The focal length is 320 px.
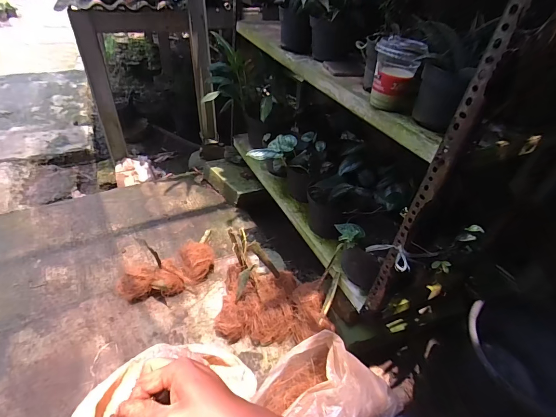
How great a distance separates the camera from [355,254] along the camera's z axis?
805mm

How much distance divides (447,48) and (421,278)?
15.64 inches

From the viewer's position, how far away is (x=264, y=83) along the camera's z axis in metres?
1.265

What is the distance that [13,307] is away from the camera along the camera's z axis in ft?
2.892

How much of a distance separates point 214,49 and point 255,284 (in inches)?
39.19

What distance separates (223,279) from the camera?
1.007 meters

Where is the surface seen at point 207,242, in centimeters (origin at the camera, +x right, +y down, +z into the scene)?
(-23.9, 11.5, 108.8)

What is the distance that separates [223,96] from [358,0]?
26.46 inches

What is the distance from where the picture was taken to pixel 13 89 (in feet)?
6.529

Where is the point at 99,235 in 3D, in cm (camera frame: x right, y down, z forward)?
(-62.0, 9.4, 111.2)

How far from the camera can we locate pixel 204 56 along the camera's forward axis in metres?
1.343

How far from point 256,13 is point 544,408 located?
1598 millimetres

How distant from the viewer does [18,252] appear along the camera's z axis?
3.366ft

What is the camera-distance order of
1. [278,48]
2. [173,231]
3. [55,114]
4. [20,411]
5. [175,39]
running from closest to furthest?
[20,411]
[278,48]
[173,231]
[55,114]
[175,39]

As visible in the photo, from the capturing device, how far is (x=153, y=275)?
2.992 ft

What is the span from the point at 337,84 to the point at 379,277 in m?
0.437

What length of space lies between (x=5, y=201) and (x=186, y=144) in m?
0.924

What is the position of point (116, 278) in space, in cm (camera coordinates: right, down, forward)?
(-49.0, 21.1, 97.2)

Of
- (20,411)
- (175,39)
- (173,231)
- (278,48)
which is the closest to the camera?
(20,411)

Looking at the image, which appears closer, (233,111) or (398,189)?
(398,189)

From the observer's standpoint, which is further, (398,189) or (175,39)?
(175,39)

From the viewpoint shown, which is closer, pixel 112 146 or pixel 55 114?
pixel 112 146

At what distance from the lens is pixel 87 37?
1.127 meters
